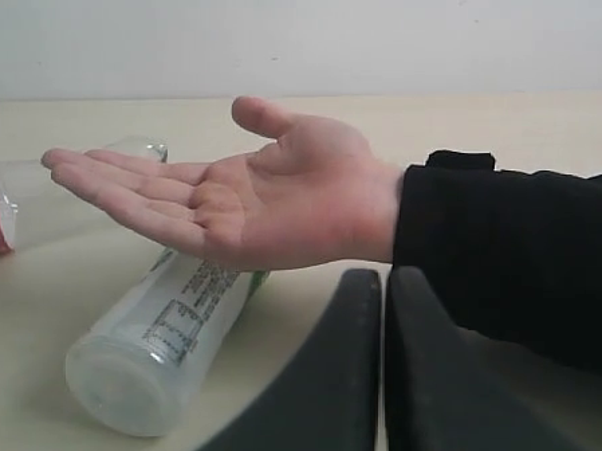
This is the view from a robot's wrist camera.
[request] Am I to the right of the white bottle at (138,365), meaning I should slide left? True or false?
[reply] true
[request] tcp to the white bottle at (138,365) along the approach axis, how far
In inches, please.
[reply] I'd say 5.8 inches.
